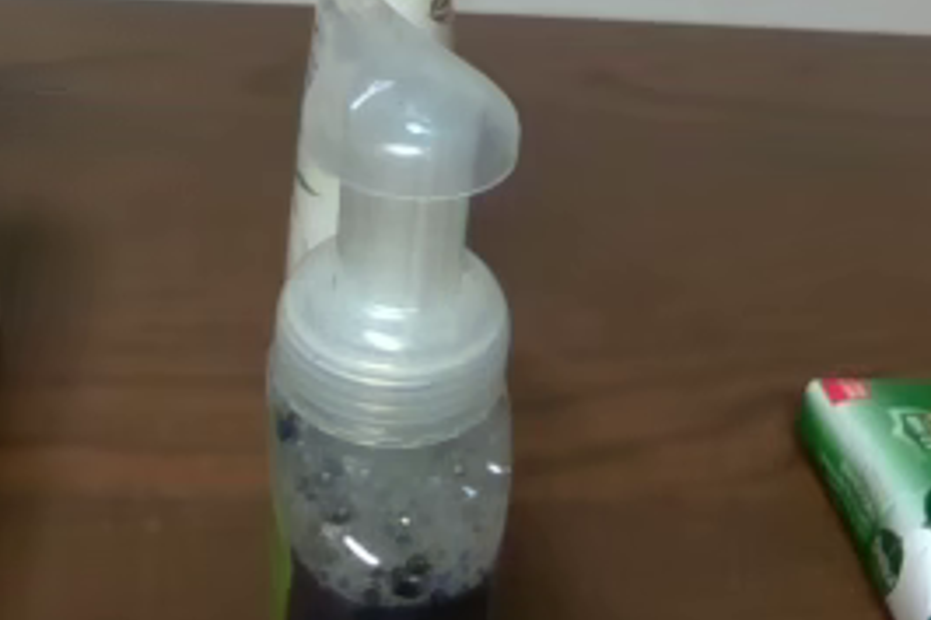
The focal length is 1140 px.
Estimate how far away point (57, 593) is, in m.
0.289
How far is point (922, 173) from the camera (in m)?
0.517
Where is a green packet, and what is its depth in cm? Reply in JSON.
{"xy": [908, 446], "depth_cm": 32.0}
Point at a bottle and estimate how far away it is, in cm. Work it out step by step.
Location: (386, 362)
Edges: (270, 386), (504, 390)
Size in the image = sqrt((504 - 270)^2 + (390 - 386)^2) = 234 px
Physical size ≈ 4.1 cm
Depth = focal length * physical size / size in the image = 1140 * 4.1 / 234 = 20.0 cm
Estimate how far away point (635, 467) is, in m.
0.344
